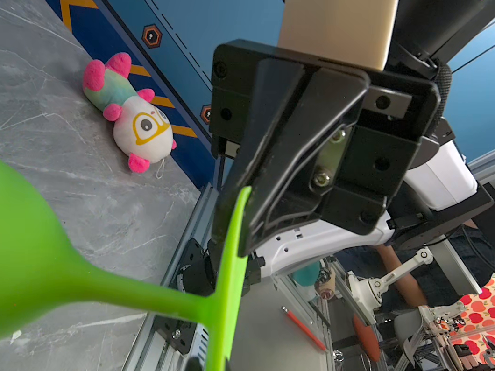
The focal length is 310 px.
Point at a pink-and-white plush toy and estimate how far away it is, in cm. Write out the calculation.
Pixel: (142, 129)
Endpoints: (117, 143), (166, 117)
Size in the image = √((166 − 117)² + (143 − 117)²) = 55 px
Real size ≈ 9.9 cm
Depth = focal length × real size ÷ size in the image = 310 × 9.9 ÷ 55 = 55.8 cm
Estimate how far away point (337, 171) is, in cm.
14.6
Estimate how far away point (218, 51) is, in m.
0.153
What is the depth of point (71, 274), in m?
0.104
